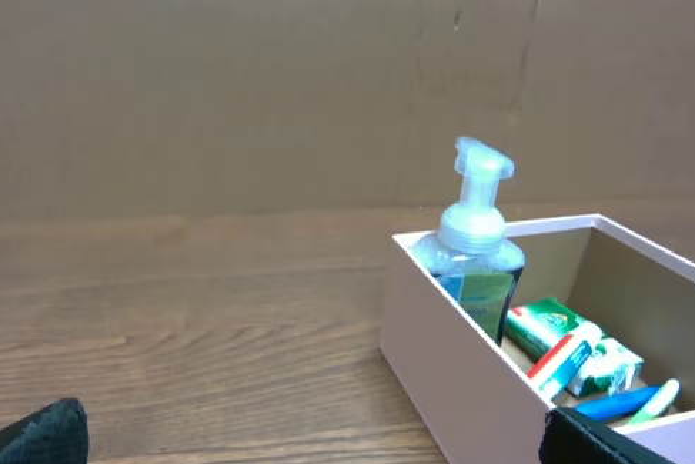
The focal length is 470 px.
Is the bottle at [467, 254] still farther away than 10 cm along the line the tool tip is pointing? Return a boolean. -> true
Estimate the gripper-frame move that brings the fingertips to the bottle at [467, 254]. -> right by 9.8 cm, then down by 5.9 cm, then forward by 20.3 cm
